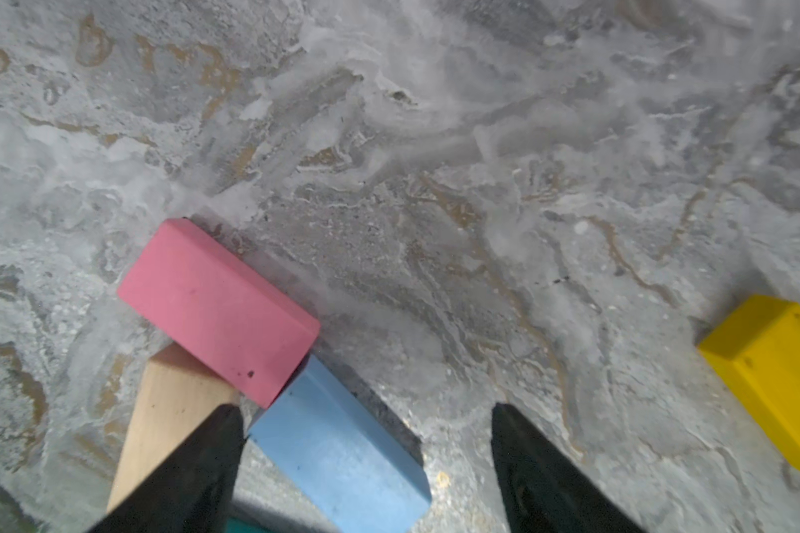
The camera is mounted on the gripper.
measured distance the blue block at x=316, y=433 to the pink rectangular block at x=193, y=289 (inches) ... 2.4
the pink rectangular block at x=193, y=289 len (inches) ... 2.4
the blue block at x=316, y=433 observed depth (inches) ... 4.4
